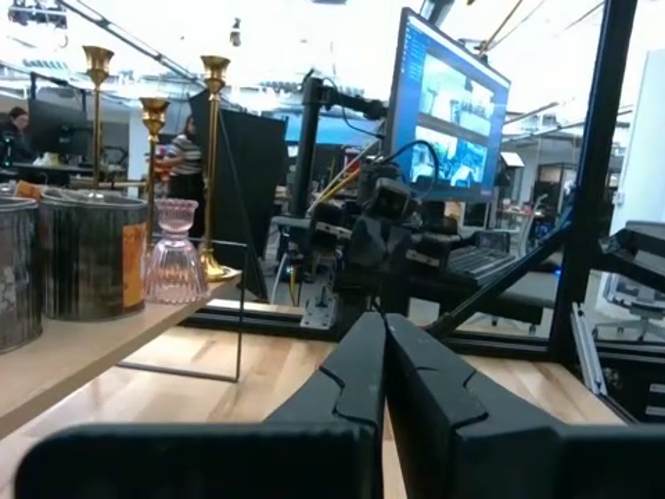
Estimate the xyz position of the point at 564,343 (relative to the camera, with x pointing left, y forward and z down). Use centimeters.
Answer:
(-35.5, 67.2, 14.3)

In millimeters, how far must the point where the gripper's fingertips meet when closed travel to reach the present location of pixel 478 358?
619

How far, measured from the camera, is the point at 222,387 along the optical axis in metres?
0.516

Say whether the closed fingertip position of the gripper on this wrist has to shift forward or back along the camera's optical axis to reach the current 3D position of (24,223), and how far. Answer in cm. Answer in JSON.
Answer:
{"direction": "forward", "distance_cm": 17.9}

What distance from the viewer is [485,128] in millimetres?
1378

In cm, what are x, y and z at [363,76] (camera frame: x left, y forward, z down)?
(-28.9, 413.2, -158.6)

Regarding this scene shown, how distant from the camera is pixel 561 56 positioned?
146.28 inches

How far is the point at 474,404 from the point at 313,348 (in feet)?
1.938

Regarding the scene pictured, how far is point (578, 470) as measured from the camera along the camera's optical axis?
0.117 ft

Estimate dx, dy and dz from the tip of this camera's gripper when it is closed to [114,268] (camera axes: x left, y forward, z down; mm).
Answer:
(183, 245, -6)

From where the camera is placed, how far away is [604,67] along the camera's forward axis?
63.9 centimetres

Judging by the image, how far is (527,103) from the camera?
383.9 centimetres

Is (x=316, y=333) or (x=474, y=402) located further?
(x=316, y=333)

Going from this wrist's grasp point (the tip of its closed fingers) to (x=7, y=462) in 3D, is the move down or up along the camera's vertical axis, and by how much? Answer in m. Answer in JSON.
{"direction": "down", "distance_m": 0.139}

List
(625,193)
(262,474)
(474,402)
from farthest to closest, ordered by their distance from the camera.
(625,193) → (474,402) → (262,474)

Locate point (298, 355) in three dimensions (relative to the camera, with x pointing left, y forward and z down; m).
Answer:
(0.046, 0.615, 0.145)

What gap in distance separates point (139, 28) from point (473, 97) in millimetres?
3879

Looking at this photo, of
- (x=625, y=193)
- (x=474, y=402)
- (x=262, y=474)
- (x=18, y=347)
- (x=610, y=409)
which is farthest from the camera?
(x=625, y=193)

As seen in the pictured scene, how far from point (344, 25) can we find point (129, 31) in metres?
1.949

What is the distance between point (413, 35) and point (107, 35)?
4.085 m

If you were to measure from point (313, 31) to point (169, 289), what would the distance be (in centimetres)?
413.8

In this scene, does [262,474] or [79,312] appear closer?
[262,474]

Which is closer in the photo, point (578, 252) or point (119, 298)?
point (119, 298)

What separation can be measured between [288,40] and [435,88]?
338.8cm

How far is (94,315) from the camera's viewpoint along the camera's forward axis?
343 millimetres

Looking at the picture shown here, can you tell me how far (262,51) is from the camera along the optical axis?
161.95 inches

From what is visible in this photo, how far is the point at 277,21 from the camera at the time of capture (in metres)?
4.034
